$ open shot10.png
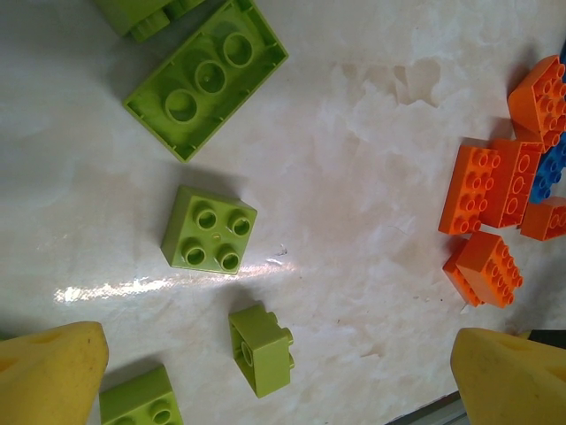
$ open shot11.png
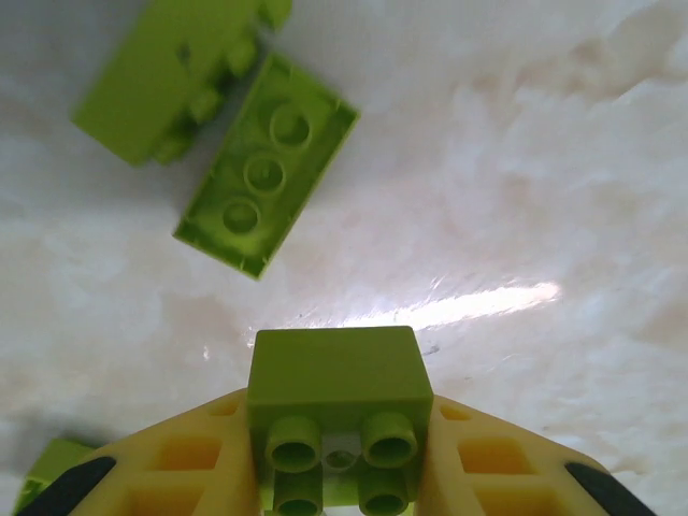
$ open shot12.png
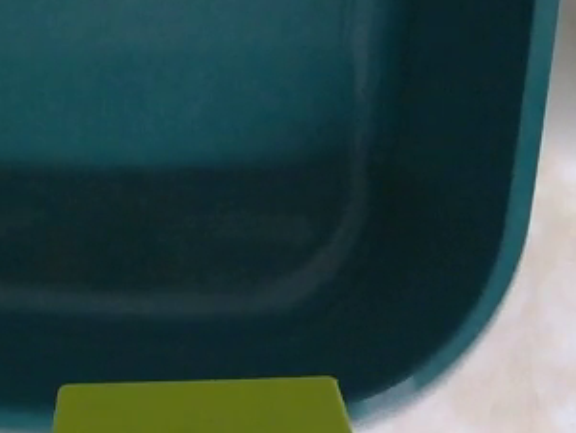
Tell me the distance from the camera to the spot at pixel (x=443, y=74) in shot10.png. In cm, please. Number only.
21.3
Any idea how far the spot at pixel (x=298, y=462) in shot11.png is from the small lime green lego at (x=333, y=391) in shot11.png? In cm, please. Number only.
1.4
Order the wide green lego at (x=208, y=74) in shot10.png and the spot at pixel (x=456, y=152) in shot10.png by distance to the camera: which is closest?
wide green lego at (x=208, y=74) in shot10.png
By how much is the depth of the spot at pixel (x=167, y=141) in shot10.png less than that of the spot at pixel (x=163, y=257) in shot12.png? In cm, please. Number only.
7.1
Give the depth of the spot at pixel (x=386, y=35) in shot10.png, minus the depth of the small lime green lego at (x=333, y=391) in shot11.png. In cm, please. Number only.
10.8
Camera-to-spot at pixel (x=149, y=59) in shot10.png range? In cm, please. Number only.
13.3
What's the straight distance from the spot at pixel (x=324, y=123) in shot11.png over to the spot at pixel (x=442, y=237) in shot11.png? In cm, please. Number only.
6.1
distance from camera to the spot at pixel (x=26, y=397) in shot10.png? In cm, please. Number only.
6.6
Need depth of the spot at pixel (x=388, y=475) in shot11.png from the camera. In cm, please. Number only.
8.2
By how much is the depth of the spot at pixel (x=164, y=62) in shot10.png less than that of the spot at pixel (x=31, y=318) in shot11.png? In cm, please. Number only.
2.6
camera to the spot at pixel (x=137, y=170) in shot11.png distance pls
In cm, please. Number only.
13.8
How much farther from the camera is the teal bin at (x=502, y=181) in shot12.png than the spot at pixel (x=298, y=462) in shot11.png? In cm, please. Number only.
9.2
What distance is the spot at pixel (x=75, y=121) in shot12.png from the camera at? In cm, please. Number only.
20.1
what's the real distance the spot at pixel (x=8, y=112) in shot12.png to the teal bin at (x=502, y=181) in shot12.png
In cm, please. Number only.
12.5
